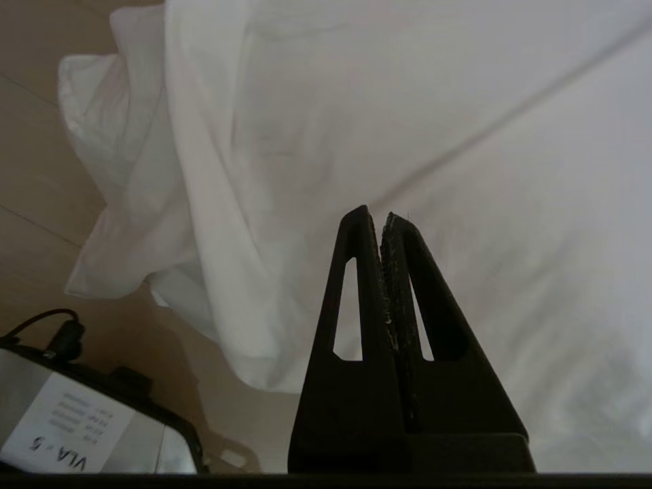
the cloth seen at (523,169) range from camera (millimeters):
266
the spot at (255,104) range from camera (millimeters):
297
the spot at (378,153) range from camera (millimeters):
279
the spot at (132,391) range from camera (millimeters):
574
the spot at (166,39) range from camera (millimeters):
286
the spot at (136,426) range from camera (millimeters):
537
